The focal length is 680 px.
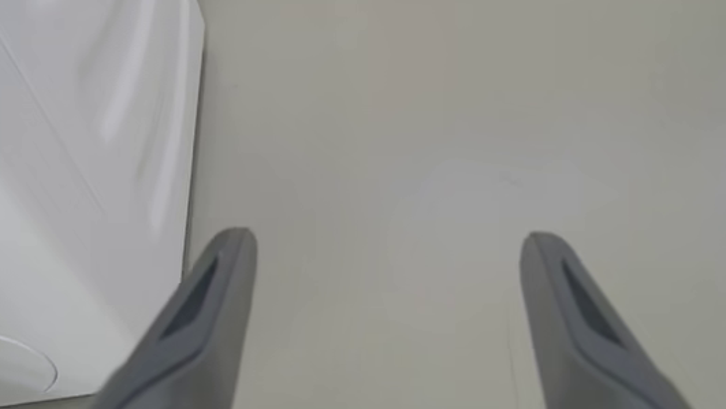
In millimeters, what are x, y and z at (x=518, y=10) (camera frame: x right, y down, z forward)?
(161, -201, 687)

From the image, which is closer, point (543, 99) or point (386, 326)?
point (386, 326)

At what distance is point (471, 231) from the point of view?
0.525 meters

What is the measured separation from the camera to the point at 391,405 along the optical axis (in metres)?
0.449

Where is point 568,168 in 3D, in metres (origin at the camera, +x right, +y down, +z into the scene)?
(0.166, -0.029, 0.552)

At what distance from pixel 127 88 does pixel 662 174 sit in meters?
0.407

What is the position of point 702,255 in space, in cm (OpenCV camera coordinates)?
(24.4, 3.6, 49.3)

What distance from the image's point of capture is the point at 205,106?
63.8 centimetres

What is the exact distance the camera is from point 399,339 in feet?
1.559

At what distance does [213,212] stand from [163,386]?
494 mm

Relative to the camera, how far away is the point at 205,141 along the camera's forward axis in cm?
61.0

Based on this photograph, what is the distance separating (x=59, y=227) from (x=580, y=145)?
412 millimetres

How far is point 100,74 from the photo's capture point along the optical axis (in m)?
0.390

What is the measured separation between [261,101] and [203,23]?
12.2 centimetres

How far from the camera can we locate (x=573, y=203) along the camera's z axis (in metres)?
0.532

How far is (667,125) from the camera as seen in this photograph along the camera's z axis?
572 mm

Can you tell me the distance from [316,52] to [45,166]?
400mm

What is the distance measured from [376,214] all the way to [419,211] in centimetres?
3.4

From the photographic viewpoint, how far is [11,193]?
0.288m
